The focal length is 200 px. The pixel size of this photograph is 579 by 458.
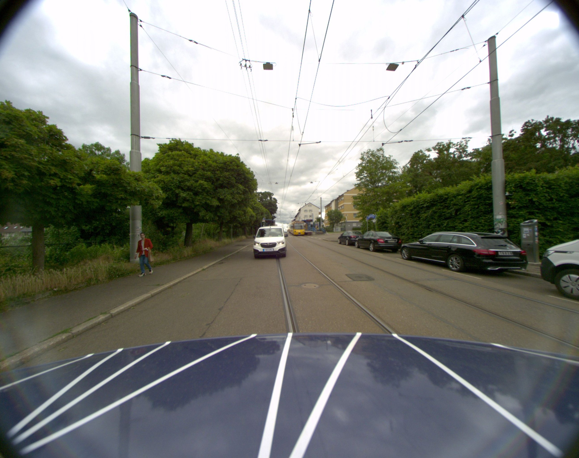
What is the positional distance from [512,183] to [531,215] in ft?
5.21

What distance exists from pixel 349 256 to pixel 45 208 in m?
11.2

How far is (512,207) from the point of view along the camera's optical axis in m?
9.10

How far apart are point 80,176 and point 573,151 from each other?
35.4m

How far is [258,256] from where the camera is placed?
1073 cm

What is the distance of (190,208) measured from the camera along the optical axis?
1038 cm

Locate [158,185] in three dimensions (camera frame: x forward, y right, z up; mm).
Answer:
(10021, -6498, 2256)

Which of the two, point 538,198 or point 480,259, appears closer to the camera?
point 480,259

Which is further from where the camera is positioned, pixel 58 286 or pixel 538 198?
pixel 538 198

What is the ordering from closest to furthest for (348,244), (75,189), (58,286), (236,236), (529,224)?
(75,189) < (58,286) < (529,224) < (348,244) < (236,236)

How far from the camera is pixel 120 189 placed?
5807mm

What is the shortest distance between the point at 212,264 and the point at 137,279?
3.60 metres

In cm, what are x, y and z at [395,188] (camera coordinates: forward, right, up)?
(2586, 1329, 540)

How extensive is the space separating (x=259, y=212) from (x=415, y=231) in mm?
24426

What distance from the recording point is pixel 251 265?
9695 mm

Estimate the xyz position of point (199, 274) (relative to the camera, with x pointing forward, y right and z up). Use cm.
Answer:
(845, -379, -178)

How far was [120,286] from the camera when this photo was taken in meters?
6.43

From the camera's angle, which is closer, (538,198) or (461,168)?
(538,198)

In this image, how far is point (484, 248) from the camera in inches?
256

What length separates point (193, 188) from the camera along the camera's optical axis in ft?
33.1

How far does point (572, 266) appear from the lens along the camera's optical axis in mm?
4378

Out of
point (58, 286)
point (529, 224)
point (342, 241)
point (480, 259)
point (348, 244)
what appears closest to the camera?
point (58, 286)

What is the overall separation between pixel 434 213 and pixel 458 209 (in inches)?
58.0
